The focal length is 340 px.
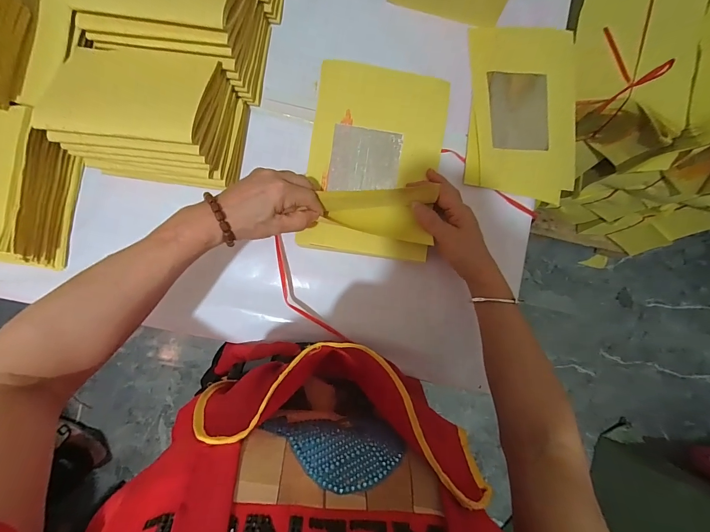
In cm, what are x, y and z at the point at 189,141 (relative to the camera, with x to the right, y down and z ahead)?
(-16.5, -12.5, 34.1)

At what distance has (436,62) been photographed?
0.49 m

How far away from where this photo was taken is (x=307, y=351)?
23.0 centimetres

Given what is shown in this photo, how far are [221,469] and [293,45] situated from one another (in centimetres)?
54.8

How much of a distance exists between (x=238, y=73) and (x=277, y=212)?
0.650 feet

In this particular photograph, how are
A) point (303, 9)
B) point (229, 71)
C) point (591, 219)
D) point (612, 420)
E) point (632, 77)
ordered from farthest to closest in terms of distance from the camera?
point (612, 420)
point (591, 219)
point (632, 77)
point (303, 9)
point (229, 71)

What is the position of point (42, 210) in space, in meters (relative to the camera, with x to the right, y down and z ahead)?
(-0.364, -0.066, 0.398)

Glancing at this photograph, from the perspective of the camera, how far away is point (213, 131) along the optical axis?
38.3 centimetres

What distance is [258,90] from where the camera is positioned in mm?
449

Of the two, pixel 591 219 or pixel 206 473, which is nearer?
pixel 206 473

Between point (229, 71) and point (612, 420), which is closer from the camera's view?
point (229, 71)

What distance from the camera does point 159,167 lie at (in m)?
0.39

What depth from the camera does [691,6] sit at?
58.1 cm

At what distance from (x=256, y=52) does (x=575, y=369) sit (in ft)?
5.22

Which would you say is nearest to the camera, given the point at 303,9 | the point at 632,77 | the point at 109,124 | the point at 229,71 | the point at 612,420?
the point at 109,124

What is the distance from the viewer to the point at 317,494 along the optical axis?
0.18 m

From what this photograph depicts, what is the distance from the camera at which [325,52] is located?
0.52 meters

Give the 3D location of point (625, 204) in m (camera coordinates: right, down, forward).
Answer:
(0.795, -0.181, 1.003)

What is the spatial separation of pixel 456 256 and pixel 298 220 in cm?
18.3

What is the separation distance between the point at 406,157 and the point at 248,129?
0.21 m

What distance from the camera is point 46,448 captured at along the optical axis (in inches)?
9.34

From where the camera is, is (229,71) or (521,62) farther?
(521,62)

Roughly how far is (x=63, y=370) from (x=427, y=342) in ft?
1.23
